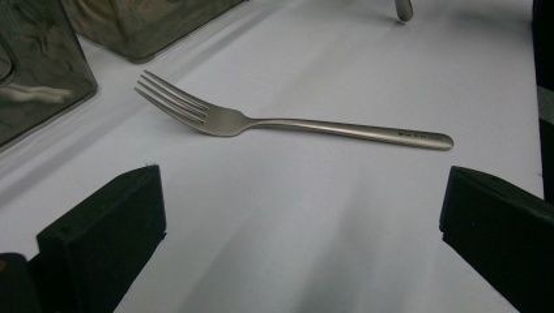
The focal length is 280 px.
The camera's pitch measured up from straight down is 38 deg.
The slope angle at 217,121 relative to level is 11 deg.
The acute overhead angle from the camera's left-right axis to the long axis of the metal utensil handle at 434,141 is 5 deg.
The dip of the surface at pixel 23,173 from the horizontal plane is 0 deg.
